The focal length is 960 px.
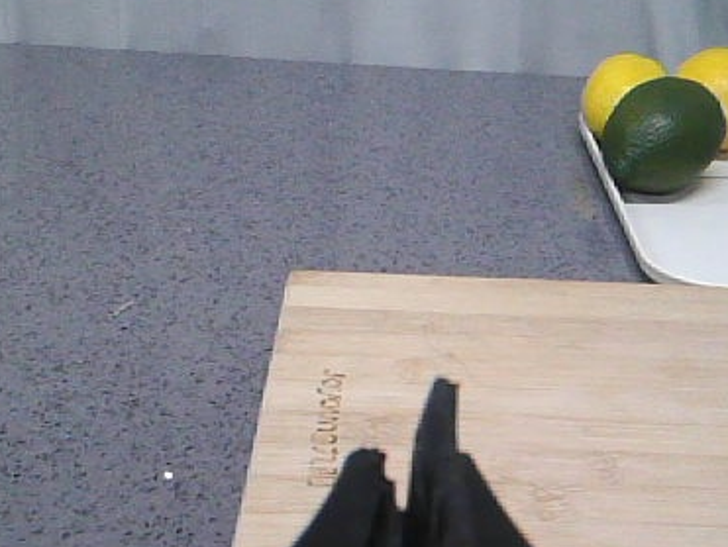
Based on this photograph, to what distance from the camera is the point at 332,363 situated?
0.396 meters

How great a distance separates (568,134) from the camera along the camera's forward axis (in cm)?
68.4

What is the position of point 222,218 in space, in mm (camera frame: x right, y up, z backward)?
(-79, 31, -549)

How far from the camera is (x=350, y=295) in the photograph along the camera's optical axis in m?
0.443

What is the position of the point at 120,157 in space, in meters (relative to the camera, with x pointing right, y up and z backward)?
(-0.153, 0.073, -0.620)

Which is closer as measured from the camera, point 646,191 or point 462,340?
point 462,340

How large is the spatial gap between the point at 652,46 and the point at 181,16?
1.267 feet

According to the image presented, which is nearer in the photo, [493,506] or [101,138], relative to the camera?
[493,506]

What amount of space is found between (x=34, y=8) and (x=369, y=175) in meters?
0.361

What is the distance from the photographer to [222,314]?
0.459 metres

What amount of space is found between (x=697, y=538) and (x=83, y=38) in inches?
26.11

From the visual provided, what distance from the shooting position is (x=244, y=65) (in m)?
0.792

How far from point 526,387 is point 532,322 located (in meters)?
0.050

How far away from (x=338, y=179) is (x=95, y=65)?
0.923 ft

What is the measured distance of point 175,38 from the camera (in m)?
0.806

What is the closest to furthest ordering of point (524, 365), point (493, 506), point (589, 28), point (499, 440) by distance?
point (493, 506) → point (499, 440) → point (524, 365) → point (589, 28)

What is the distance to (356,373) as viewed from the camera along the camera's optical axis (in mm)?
390

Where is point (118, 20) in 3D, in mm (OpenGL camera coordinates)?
(-197, 204, -801)

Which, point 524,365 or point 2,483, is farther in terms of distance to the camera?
point 524,365

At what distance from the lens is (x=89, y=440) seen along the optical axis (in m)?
0.376

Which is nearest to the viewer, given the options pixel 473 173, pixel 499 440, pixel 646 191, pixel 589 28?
pixel 499 440

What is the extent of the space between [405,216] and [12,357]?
23.0cm

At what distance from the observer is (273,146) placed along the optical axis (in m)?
0.645
